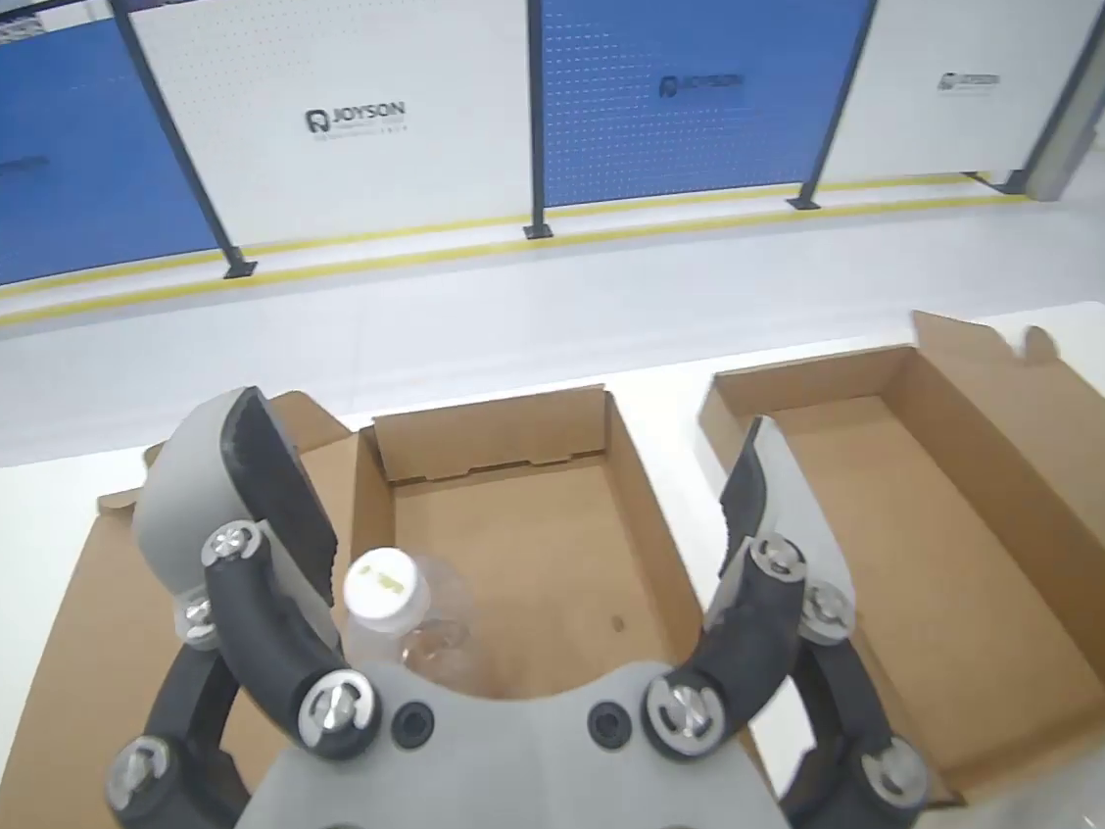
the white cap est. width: 3 centimeters
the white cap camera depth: 18 centimeters
